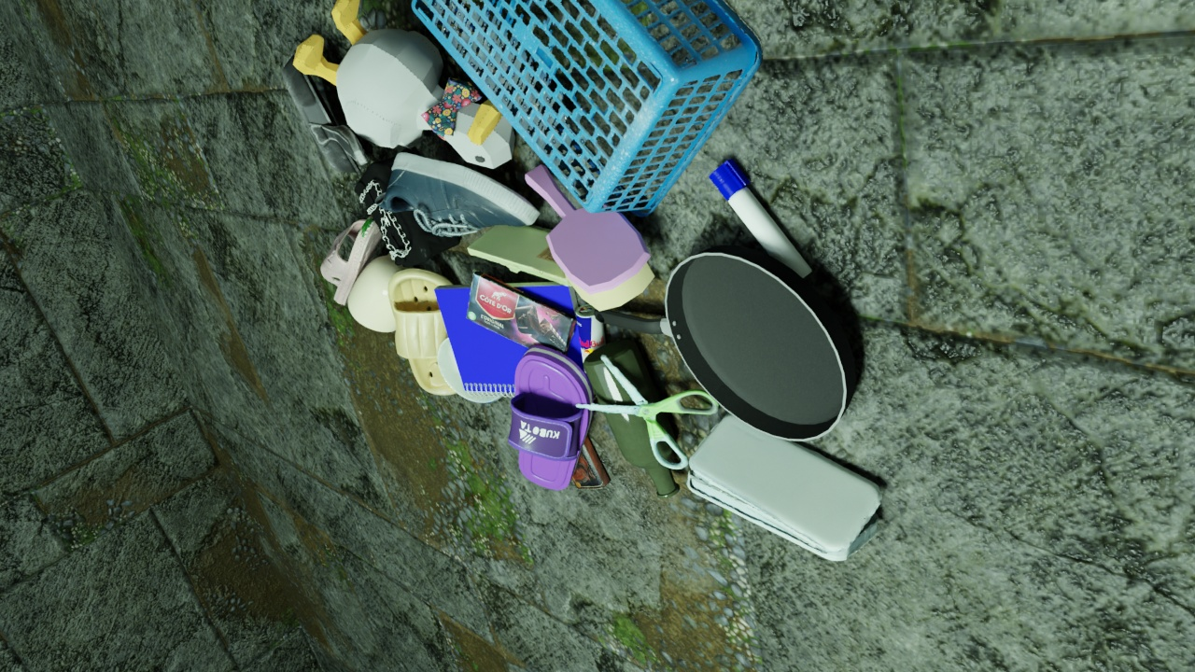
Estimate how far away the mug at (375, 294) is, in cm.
135.2
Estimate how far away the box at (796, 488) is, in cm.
94.0
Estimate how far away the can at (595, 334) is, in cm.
109.4
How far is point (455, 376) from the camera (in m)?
1.24
